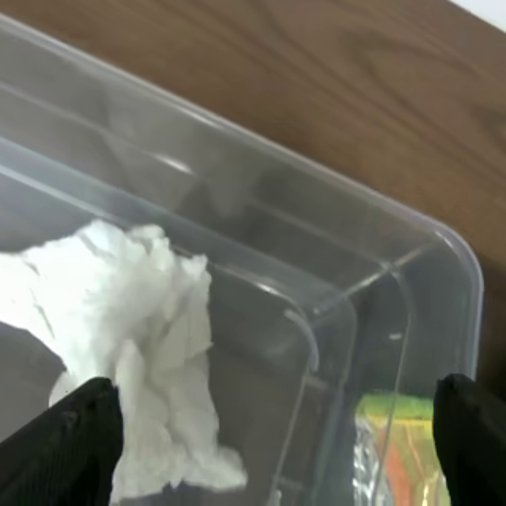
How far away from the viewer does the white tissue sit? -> 20.1 cm
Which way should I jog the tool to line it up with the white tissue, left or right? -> left
